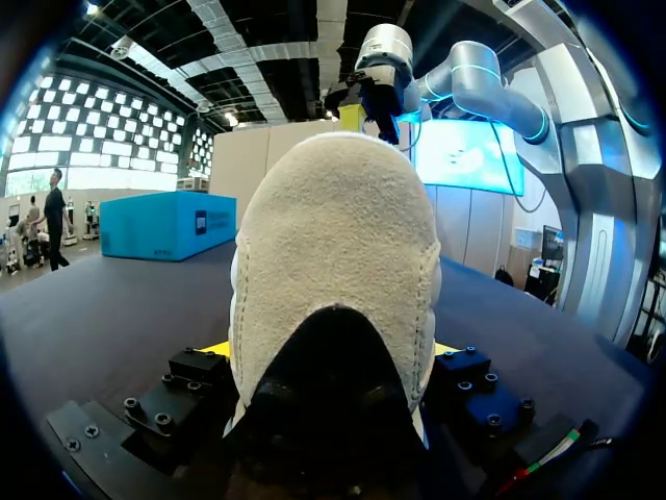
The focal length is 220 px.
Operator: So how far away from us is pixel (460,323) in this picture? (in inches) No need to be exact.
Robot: I'd say 8 inches.
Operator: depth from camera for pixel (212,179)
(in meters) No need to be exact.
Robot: 2.40 meters, roughly.
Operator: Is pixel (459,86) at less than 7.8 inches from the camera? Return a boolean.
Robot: false
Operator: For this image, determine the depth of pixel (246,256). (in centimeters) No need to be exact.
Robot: The depth is 6 centimeters.
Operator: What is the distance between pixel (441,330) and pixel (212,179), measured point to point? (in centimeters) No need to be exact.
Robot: 293 centimeters
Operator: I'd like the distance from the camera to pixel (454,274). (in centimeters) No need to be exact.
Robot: Its depth is about 39 centimeters.
